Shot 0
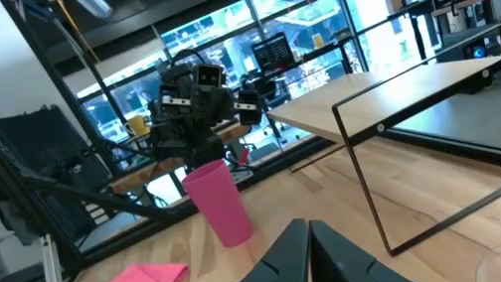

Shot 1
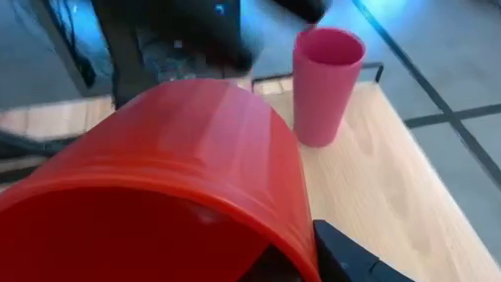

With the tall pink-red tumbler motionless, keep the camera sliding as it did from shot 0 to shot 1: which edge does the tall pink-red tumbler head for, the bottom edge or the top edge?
The top edge.
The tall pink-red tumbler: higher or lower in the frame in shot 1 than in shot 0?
Higher.
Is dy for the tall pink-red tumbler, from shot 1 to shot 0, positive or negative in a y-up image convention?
Negative.
